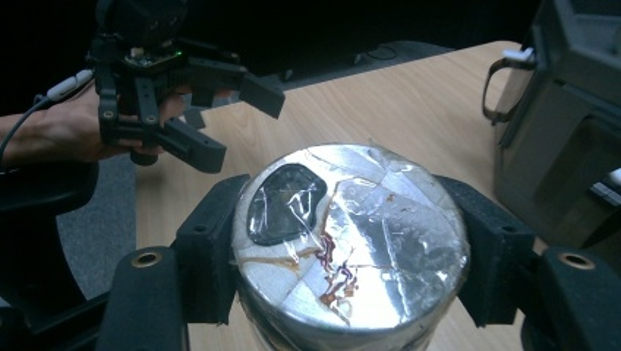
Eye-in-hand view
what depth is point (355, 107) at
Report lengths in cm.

Roughly 42.8 centimeters from the viewpoint.

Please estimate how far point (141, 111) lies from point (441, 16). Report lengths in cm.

I'd say 151.9 centimeters.

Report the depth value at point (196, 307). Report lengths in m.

The camera is 0.072 meters from point (196, 307).

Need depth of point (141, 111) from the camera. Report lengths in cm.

About 21.1 centimeters from the camera.

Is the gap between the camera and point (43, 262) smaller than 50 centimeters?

yes

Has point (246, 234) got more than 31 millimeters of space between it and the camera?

yes

